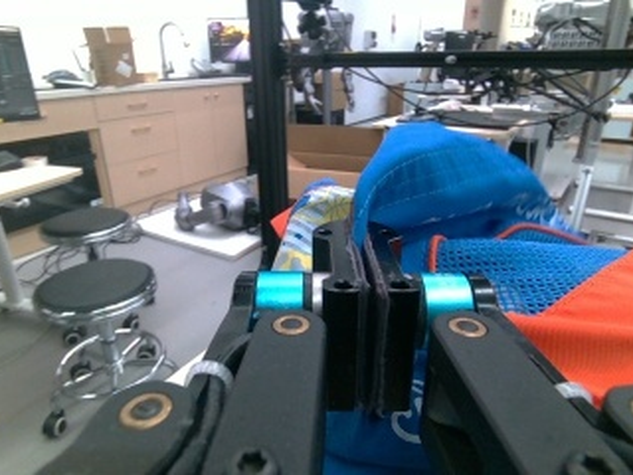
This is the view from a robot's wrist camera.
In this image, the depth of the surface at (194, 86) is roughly 312.7 centimeters.
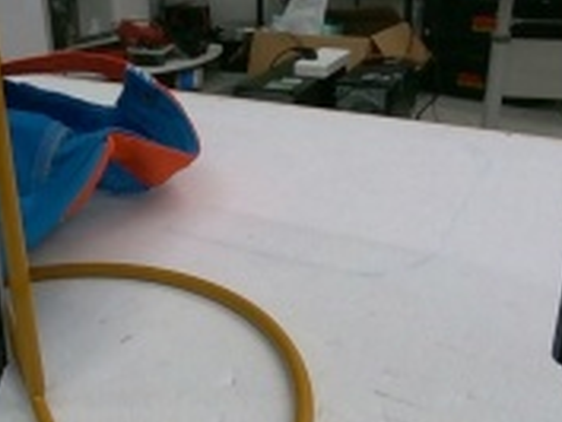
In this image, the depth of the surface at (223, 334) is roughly 23.2 centimeters.
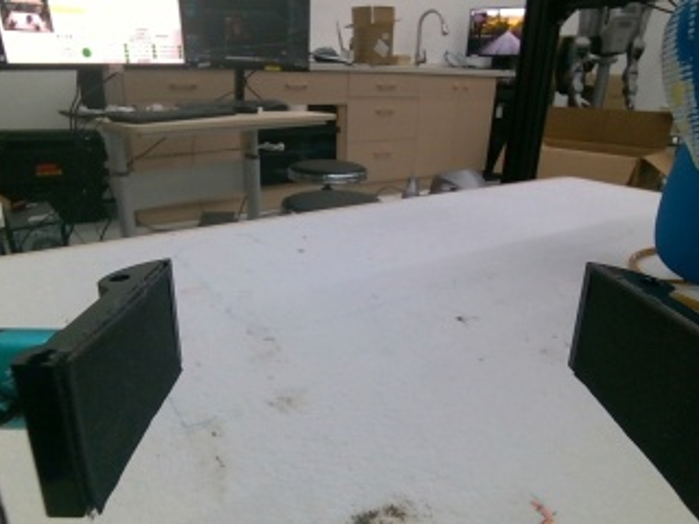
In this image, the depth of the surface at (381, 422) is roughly 20.2 centimeters.
